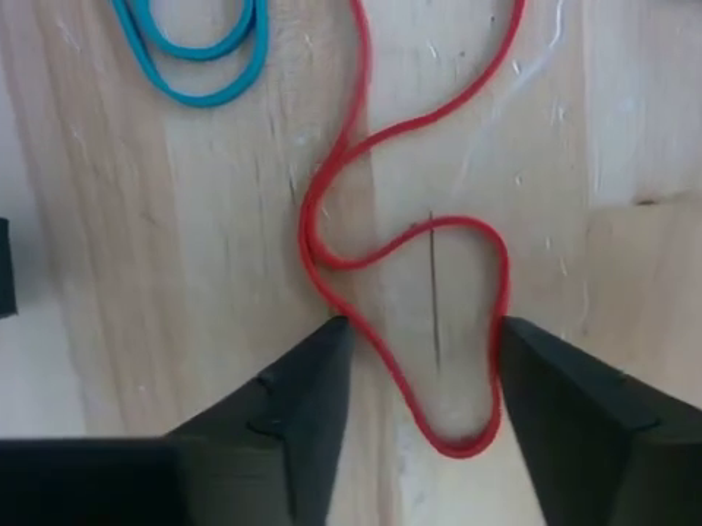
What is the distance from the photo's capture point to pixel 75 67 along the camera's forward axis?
10.5cm

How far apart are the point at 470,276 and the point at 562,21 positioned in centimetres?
5.8

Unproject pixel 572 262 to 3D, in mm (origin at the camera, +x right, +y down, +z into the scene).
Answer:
(51, 0, 105)

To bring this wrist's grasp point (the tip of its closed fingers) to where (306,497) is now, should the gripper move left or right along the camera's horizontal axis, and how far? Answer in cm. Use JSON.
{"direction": "left", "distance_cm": 2.6}

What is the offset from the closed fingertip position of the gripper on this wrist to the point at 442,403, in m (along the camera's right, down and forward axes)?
(0.003, 0.016, 0.006)

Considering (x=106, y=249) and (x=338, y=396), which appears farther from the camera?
(x=106, y=249)

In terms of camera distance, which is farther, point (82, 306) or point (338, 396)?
point (82, 306)

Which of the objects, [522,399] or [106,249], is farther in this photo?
[106,249]

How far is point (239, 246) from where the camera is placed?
110 millimetres

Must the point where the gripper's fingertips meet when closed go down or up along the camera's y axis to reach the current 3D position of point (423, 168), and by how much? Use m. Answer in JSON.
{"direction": "up", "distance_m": 0.039}

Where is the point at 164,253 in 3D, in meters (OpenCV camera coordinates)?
(-0.042, -0.002, 0.112)

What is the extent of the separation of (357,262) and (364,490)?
0.059 m

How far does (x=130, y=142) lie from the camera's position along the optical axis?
0.352 feet

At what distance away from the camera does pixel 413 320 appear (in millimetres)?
111

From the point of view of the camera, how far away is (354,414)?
11.5 centimetres

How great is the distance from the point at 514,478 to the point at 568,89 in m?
0.093

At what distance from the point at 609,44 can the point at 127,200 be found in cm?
11.0

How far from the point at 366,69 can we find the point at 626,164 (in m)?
0.061

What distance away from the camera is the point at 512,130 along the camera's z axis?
10.1cm

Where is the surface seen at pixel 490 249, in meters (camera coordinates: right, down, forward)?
(0.032, -0.003, 0.106)

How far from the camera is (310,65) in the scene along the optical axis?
3.98 inches

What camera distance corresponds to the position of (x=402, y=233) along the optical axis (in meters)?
0.107

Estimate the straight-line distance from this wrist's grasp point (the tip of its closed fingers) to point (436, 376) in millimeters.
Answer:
10

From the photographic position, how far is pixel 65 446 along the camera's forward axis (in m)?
0.036

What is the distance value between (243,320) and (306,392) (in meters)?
0.047
